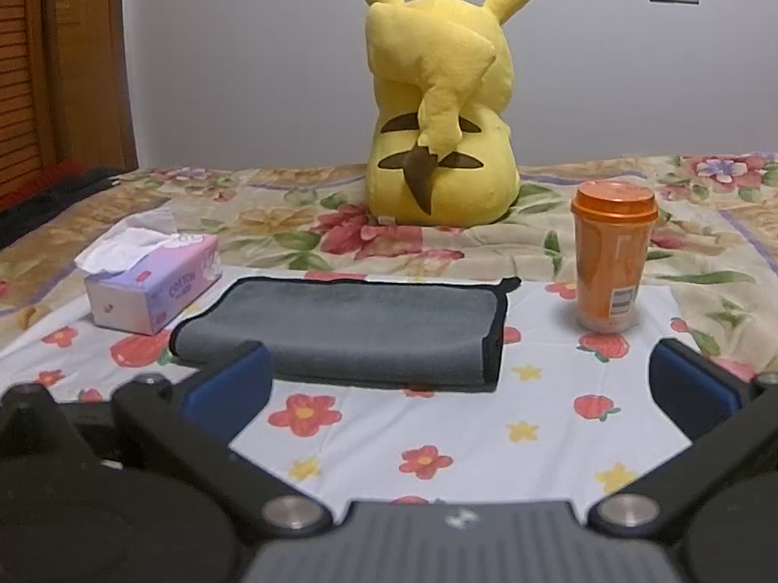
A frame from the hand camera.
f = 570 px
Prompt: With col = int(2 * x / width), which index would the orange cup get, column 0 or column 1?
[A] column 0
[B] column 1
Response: [B] column 1

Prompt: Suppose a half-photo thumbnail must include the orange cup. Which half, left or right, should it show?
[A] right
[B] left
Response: [A] right

